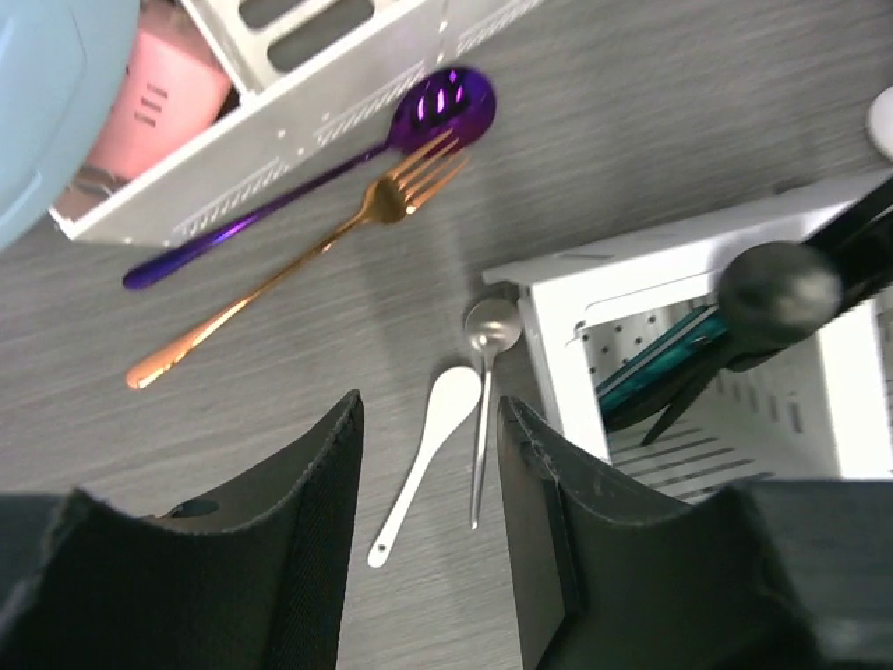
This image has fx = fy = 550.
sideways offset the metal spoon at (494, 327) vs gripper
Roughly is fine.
From here, 3 centimetres to the right.
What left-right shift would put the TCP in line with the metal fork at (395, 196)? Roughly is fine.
Approximately 2 centimetres to the left.
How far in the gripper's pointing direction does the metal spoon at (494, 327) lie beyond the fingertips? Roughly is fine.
10 centimetres more.
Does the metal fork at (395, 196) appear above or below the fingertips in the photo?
In the photo, the metal fork at (395, 196) is above the fingertips.
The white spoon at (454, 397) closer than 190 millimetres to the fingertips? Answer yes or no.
Yes.
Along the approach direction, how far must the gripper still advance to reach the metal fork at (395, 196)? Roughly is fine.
Something like 15 centimetres.
